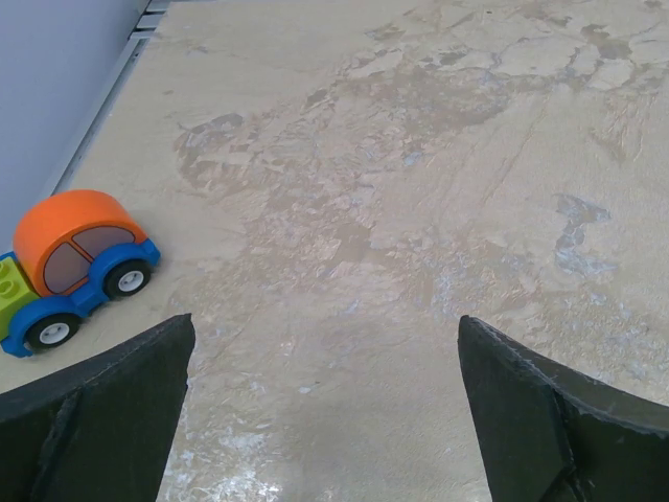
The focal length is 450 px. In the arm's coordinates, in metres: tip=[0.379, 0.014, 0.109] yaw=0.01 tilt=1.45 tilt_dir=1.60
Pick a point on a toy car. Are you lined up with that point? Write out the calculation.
Toy car: pixel (55, 267)
Where the gripper would land, going straight down: (351, 408)
Error right in the image ~ -0.154 m
Error up in the image ~ 0.066 m
Image right, in the arm's axes = (cos(yaw), sin(yaw)) = (cos(0.01), sin(0.01)) = (1.000, 0.010)
Image up, in the arm's axes = (-sin(yaw), cos(yaw)) = (-0.010, 1.000)
Move = error right * image right + error up * image up = -0.154 * (1.000, 0.010) + 0.066 * (-0.010, 1.000) = (-0.155, 0.064) m
Target = tip + move = (0.379, 0.014) + (-0.155, 0.064) = (0.224, 0.078) m
Distance to move = sqrt((-0.155)**2 + 0.064**2) = 0.168 m
Lined up (within 0.02 m)? 0.168 >= 0.02, so no
